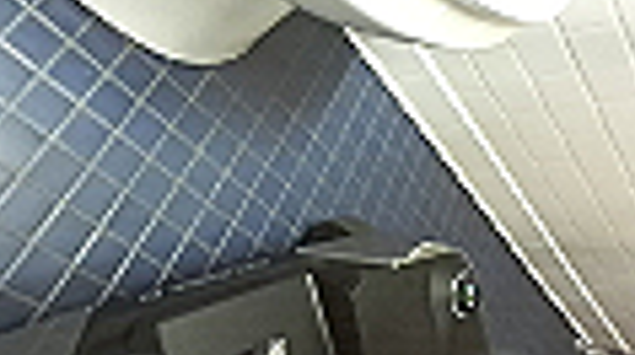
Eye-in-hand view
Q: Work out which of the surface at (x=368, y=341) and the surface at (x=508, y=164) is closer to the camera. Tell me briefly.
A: The surface at (x=368, y=341), it seems.
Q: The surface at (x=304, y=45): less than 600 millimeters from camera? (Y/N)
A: N.
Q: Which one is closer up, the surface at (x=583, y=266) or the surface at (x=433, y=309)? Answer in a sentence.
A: Pretty sure it's the surface at (x=433, y=309).
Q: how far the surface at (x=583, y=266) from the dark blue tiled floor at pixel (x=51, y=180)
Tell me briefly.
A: Around 1210 millimeters.
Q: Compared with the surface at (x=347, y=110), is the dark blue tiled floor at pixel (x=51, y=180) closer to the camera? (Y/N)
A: Y.
